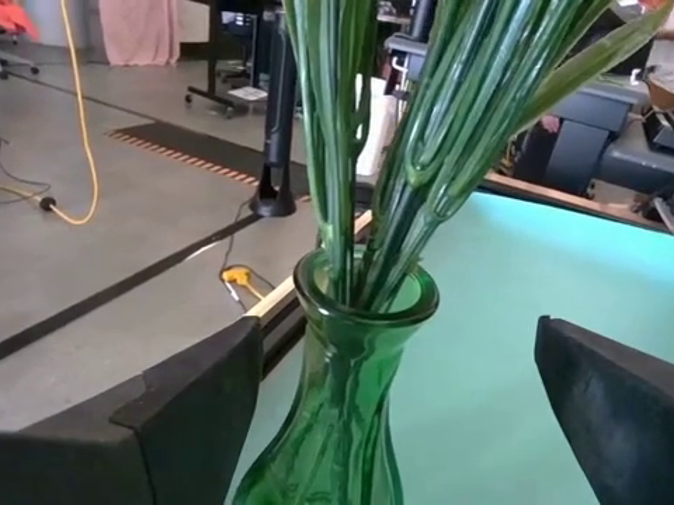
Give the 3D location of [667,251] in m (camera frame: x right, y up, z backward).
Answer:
(0.338, 0.001, -0.443)

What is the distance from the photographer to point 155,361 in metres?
1.384

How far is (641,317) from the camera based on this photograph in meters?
0.354

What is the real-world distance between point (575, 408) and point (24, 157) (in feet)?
9.930

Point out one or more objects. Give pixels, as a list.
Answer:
- green glass vase (337, 400)

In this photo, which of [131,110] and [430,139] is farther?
[131,110]

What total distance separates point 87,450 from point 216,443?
34 millimetres

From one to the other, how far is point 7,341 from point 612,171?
5.310ft

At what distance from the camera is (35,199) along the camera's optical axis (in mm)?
2151

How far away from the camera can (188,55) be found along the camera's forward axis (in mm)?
5096

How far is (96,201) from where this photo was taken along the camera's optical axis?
7.281 ft

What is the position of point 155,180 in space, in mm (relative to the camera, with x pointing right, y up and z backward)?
(-988, 394, -2537)

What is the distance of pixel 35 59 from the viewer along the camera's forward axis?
14.235 ft

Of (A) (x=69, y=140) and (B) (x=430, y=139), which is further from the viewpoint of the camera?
(A) (x=69, y=140)

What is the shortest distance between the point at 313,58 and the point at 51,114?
375.7 centimetres

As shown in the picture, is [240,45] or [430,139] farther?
[240,45]

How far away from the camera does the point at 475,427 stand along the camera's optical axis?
0.235 m

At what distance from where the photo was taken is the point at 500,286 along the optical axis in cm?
36.6
